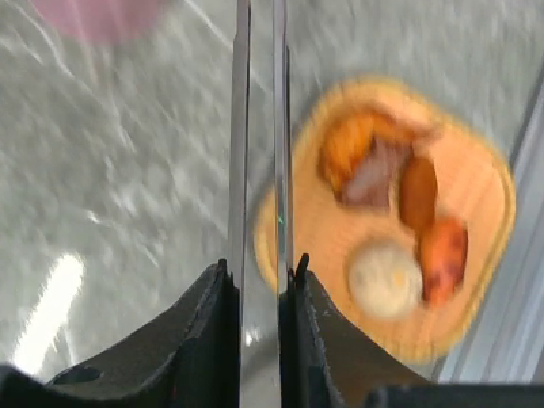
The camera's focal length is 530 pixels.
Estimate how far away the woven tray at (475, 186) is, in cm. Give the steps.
Actual size ≈ 19.8 cm
Edges: (293, 148), (488, 281)
Size in the image = √((488 − 293)² + (281 − 148)²) = 236 px
Distance from the camera = focal length × actual size / size in the image = 530 × 19.8 / 236 = 44.5 cm
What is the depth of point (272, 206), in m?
0.401
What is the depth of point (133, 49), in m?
0.401
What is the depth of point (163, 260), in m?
0.400
